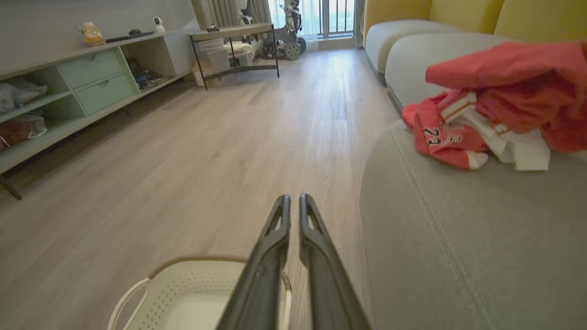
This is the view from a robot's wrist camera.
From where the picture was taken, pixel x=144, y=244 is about seventy-two centimetres away.
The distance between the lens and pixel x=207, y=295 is forty-nine centimetres.
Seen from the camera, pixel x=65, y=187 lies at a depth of one hundred six centimetres.
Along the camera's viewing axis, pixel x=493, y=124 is twenty-five centimetres out.
